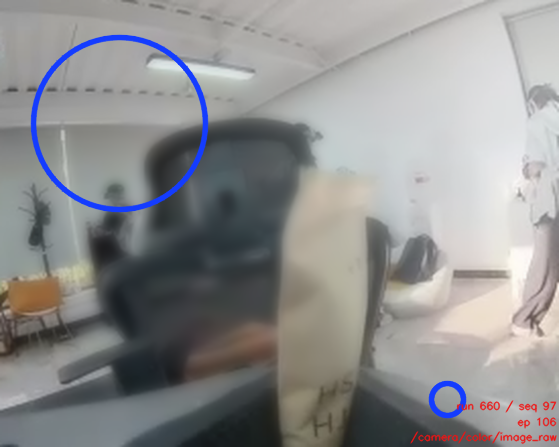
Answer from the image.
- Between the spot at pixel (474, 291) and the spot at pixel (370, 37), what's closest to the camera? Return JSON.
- {"value": "spot at pixel (474, 291)"}
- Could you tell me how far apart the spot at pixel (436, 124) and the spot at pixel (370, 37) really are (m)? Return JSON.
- {"value_m": 1.26}
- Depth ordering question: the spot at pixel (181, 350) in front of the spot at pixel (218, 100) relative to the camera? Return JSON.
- {"value": true}
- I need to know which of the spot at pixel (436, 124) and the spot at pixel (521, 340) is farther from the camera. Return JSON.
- {"value": "spot at pixel (436, 124)"}
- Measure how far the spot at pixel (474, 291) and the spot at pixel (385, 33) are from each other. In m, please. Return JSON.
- {"value_m": 2.86}
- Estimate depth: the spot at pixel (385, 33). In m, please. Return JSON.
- {"value_m": 2.90}
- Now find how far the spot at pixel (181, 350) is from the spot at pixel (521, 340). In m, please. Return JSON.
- {"value_m": 1.99}
